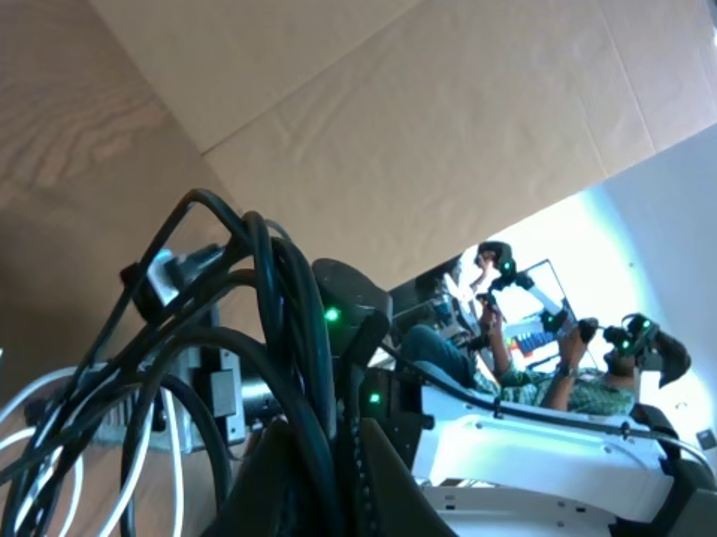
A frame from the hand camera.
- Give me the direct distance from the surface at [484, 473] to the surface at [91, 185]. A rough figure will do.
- About 21 inches.
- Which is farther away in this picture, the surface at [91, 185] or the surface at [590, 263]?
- The surface at [590, 263].
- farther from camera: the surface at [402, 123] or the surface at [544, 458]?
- The surface at [402, 123].
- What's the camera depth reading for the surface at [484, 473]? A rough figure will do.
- About 14 inches.
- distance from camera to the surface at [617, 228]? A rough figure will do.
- About 138 inches.
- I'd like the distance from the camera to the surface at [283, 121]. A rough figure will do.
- About 33 inches.
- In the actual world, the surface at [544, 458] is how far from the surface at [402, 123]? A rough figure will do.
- About 24 inches.
